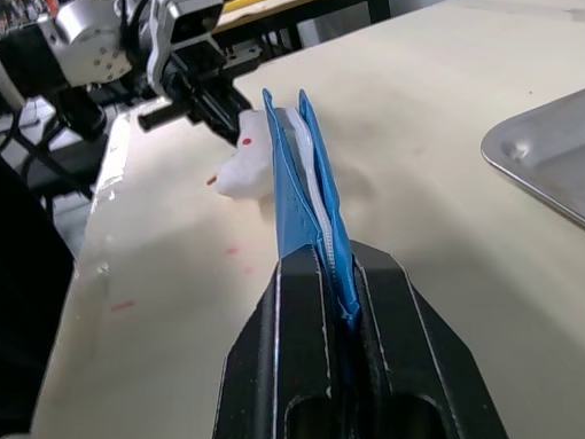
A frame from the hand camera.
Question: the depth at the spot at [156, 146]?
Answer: Seen from the camera, the spot at [156, 146] lies at a depth of 0.542 m.

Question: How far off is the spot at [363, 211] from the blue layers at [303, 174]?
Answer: Straight-line distance, the blue layers at [303, 174] to the spot at [363, 211]: 0.192 m.

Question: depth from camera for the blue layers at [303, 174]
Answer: The camera sees the blue layers at [303, 174] at a depth of 0.113 m.

